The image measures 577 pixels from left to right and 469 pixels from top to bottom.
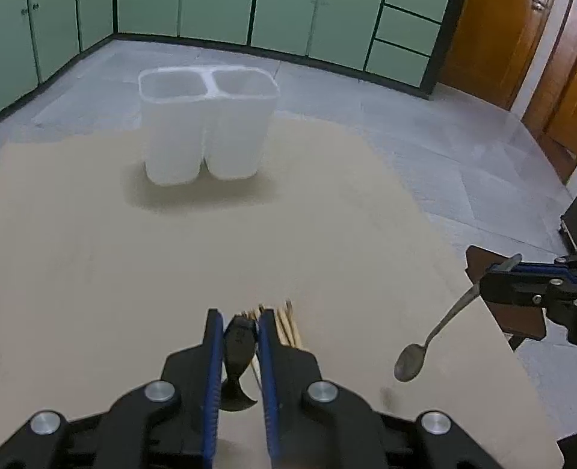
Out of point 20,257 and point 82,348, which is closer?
point 82,348

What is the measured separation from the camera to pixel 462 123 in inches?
82.56

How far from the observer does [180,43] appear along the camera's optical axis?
2.119 meters

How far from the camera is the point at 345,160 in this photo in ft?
1.767

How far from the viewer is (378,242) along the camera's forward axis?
432 mm

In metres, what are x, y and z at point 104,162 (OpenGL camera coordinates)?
(-0.237, 0.095, -0.434)

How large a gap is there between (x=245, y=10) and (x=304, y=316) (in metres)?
2.146

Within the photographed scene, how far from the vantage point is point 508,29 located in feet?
7.094

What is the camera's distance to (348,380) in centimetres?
30.6

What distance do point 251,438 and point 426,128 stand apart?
1.960 m

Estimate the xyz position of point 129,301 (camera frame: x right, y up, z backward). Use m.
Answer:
(-0.144, -0.062, -0.312)

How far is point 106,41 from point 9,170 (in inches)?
87.88

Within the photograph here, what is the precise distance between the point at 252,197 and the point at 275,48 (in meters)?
1.994

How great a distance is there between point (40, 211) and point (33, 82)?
5.183 ft

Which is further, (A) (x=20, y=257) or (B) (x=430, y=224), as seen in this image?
(B) (x=430, y=224)

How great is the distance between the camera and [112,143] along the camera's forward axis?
0.464 metres

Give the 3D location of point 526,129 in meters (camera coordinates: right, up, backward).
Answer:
(1.959, 0.823, -2.461)

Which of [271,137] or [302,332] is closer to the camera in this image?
[302,332]

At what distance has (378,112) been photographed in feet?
6.192

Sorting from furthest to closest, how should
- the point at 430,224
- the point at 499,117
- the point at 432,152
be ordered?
the point at 499,117, the point at 432,152, the point at 430,224

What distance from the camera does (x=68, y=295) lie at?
299mm

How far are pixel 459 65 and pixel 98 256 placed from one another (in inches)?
116.62

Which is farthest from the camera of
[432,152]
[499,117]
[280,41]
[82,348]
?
[499,117]
